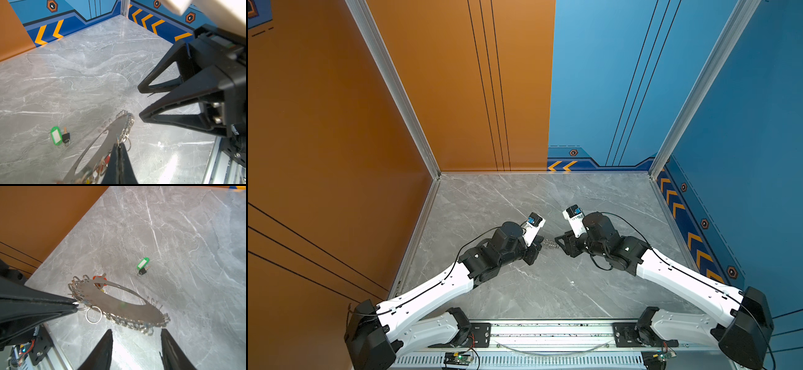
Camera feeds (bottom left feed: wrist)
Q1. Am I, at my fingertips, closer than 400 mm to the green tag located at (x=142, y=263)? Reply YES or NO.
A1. YES

